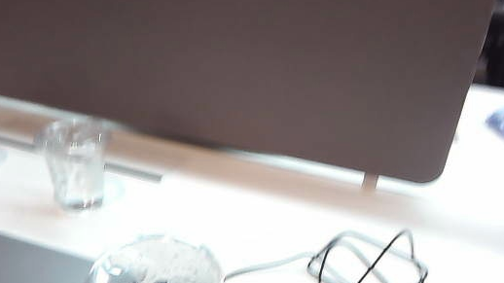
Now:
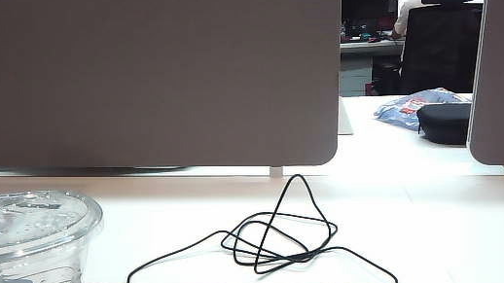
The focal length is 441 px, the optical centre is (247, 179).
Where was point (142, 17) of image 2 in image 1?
[269, 4]
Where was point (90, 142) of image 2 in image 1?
[193, 115]
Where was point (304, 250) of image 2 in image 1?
out of view
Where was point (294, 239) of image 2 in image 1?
[380, 279]
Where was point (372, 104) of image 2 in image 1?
[484, 103]
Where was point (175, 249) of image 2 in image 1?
[263, 260]
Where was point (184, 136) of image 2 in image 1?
[285, 129]
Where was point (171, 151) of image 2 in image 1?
[269, 140]
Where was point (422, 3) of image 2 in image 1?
out of view
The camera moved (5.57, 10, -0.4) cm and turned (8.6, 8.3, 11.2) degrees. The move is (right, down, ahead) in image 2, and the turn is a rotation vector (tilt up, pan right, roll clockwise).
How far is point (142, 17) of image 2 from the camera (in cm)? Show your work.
Same point in image 1: (269, 4)
Lens distortion: small
Without the rotation = (269, 4) rotated by (-8.6, -8.3, -11.2) degrees = (179, 81)
Parallax in y = 81 - 17 = 64 px
Pixels from centre = 81 - 179 = -98 px
Depth = (focal length × move down - pixels from centre × move ahead) / parallax = (441 × 10 - (-98) × (-0.4)) / 64 = (4410 - 39.2) / 64 = 4370.8 / 64 = 68.3 cm
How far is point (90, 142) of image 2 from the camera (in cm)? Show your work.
Same point in image 1: (193, 115)
Lens distortion: small
Without the rotation = (193, 115) rotated by (-8.6, -8.3, -11.2) degrees = (122, 199)
Parallax in y = 199 - 142 = 57 px
Pixels from centre = 199 - 179 = 20 px
Depth = (focal length × move down - pixels from centre × move ahead) / parallax = (441 × 10 - 20 × (-0.4)) / 57 = (4410 - (-8)) / 57 = 4418 / 57 = 77.5 cm
